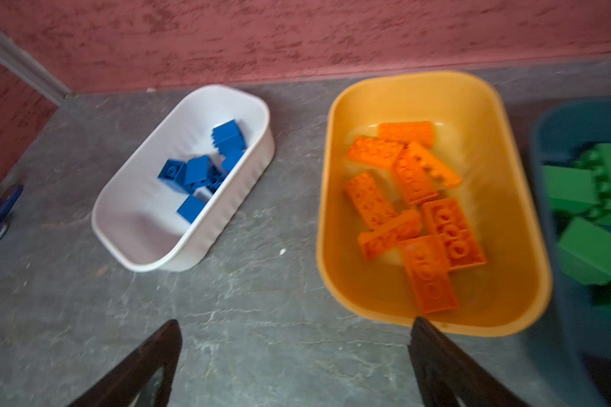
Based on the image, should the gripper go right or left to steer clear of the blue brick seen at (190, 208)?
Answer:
Right.
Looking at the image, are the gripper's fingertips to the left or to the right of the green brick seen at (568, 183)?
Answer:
Left.
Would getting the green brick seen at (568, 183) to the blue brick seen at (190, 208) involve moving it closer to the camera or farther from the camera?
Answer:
Farther.
